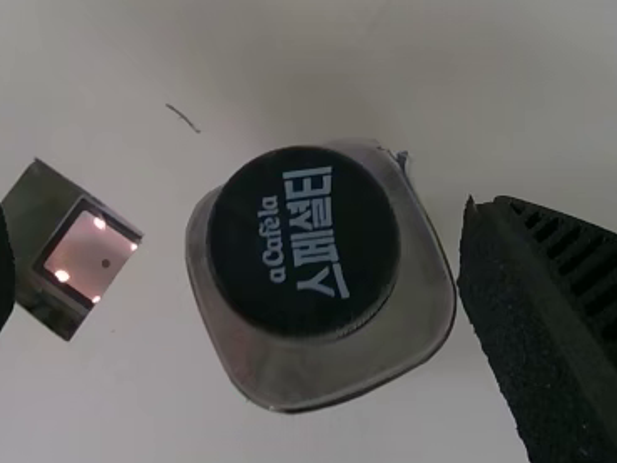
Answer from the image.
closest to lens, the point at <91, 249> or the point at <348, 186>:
the point at <348, 186>
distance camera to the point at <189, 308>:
29.1 cm
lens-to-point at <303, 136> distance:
30.2 cm
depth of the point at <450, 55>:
30.5 cm
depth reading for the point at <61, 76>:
31.8 cm
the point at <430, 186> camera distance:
29.3 cm
